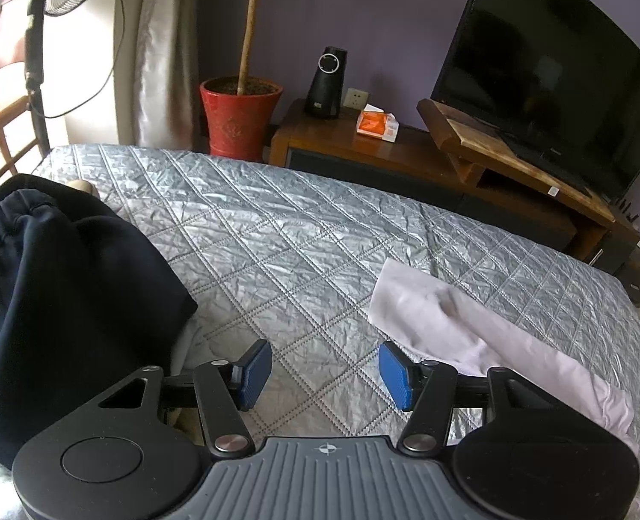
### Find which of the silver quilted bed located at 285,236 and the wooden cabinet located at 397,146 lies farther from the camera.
My answer is the wooden cabinet.

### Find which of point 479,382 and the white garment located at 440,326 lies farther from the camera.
My answer is the white garment located at 440,326.

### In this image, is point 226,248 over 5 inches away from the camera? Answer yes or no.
yes

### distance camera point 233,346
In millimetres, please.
It's 212 millimetres away.

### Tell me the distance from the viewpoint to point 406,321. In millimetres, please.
I'd estimate 253 millimetres.

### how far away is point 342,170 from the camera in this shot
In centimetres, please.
The depth is 66.2 centimetres.

